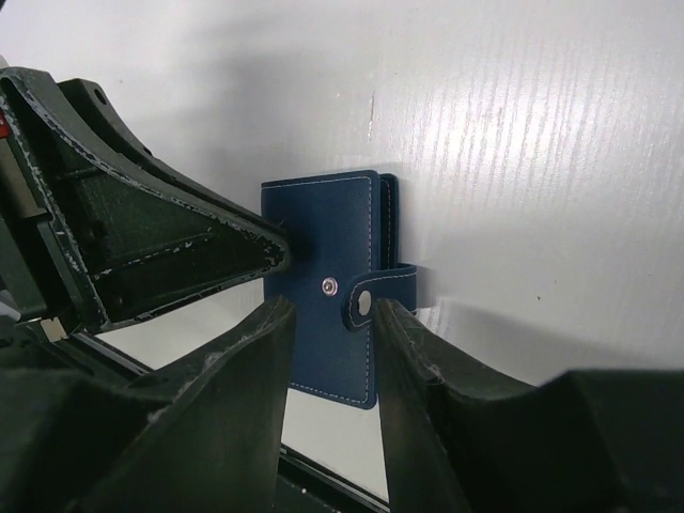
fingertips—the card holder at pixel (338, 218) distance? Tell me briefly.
From the end effector fingertips to the card holder at pixel (338, 218) it is 0.051 m.
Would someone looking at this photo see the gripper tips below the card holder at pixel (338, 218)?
Yes.
